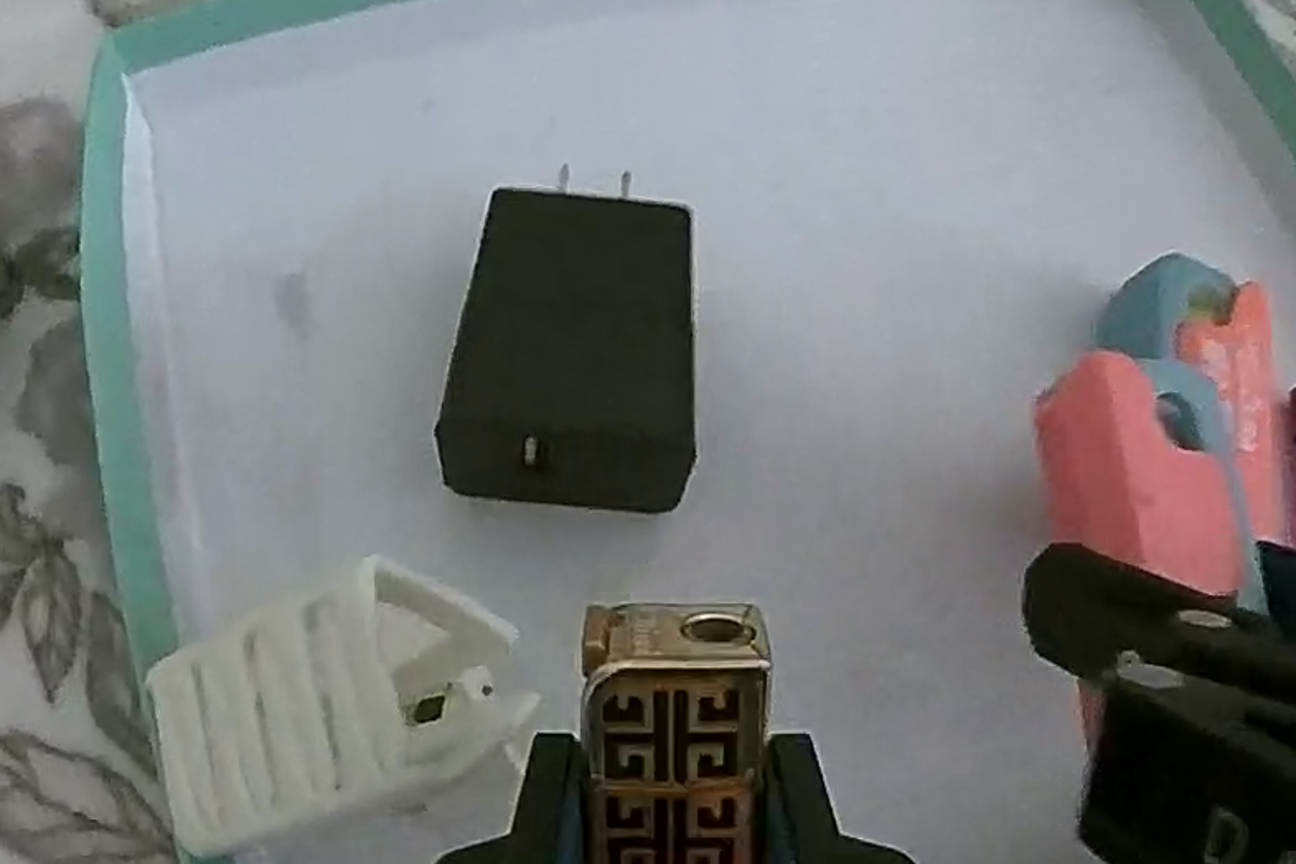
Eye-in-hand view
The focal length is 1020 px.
A tool is carried from the white clip straight over to the black plug adapter. Does it head left or right in the picture? -> Right.
After turning the image a quarter turn clockwise, would the white clip sit above or below the black plug adapter? -> Above.
